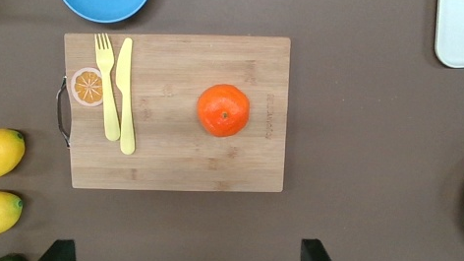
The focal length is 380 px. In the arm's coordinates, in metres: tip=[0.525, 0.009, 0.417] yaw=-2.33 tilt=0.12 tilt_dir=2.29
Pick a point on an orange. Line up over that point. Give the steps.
Orange: at (222, 104)
Spot straight below the gripper: (209, 92)
Error right in the picture ≈ 0.019 m
Error up in the picture ≈ -0.014 m
Picture right, in the arm's axes = (cos(yaw), sin(yaw)) = (cos(-2.33), sin(-2.33)) = (-0.688, -0.725)
Picture up, in the arm's axes = (-sin(yaw), cos(yaw)) = (0.725, -0.688)
Move = error right × picture right + error up × picture up = 0.019 × (-0.688, -0.725) + (-0.014) × (0.725, -0.688) = (-0.023, -0.004) m
New position = tip + move = (0.525, 0.009) + (-0.023, -0.004) = (0.502, 0.005) m
Length of the move = √((-0.023)² + (-0.004)²) = 0.023 m
Lined up before the move (within 0.02 m)? 0.023 ≥ 0.02, so no
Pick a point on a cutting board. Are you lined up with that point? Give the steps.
Cutting board: at (176, 156)
Spot straight below the gripper: (209, 92)
Error right in the picture ≈ -0.053 m
Error up in the picture ≈ -0.104 m
Picture right, in the arm's axes = (cos(yaw), sin(yaw)) = (cos(-2.33), sin(-2.33)) = (-0.688, -0.725)
Picture up, in the arm's axes = (-sin(yaw), cos(yaw)) = (0.725, -0.688)
Move = error right × picture right + error up × picture up = -0.053 × (-0.688, -0.725) + (-0.104) × (0.725, -0.688) = (-0.039, 0.110) m
New position = tip + move = (0.525, 0.009) + (-0.039, 0.110) = (0.486, 0.119) m
Length of the move = √((-0.039)² + 0.110²) = 0.117 m
Lined up (within 0.02 m)? 0.117 ≥ 0.02, so no
